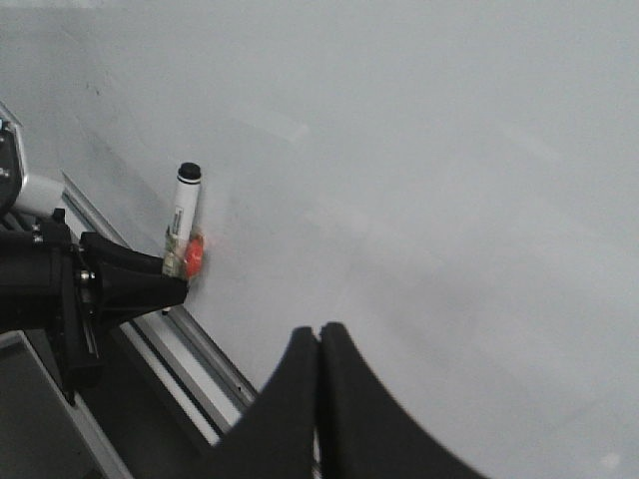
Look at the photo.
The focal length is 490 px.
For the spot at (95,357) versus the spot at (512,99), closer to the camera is the spot at (512,99).
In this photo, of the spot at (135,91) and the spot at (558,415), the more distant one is the spot at (135,91).
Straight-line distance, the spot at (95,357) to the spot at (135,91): 19.5 centimetres.
